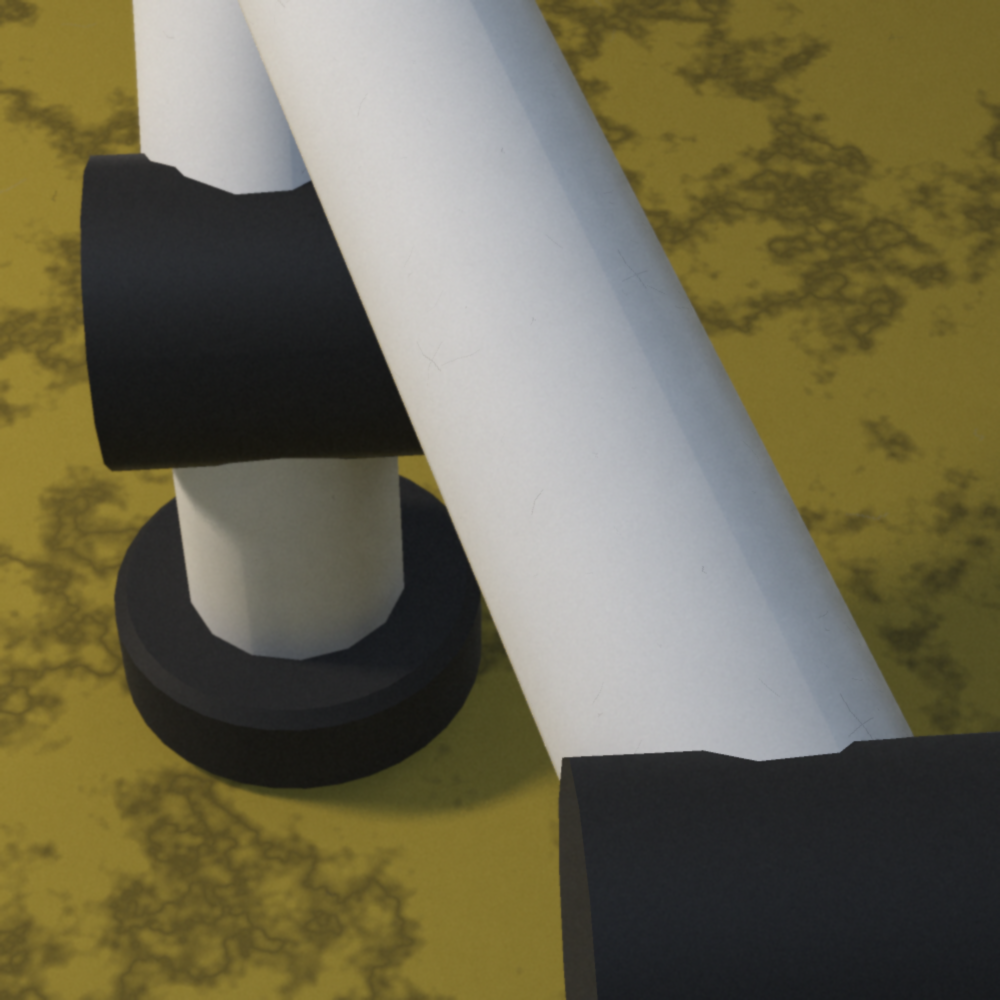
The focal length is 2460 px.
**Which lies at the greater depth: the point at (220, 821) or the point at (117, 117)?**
The point at (117, 117).

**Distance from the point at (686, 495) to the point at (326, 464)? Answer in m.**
0.208 m.

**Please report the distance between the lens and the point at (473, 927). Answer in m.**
0.676 m.

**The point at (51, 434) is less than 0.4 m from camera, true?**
No.

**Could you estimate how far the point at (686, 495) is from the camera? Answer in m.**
0.453 m.

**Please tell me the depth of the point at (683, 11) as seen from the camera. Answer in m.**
0.971 m.

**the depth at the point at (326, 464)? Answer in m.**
0.645 m.

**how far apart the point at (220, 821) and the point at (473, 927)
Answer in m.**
0.081 m.

